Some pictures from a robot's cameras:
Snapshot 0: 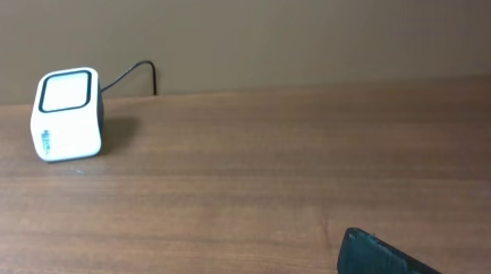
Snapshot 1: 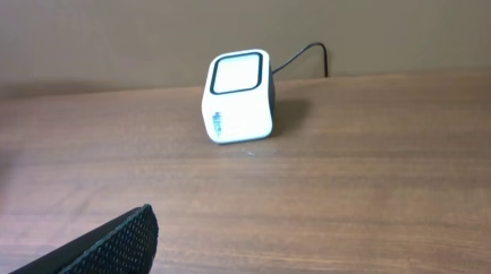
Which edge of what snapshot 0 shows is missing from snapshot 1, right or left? right
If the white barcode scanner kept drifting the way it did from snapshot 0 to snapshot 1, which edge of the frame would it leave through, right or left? right
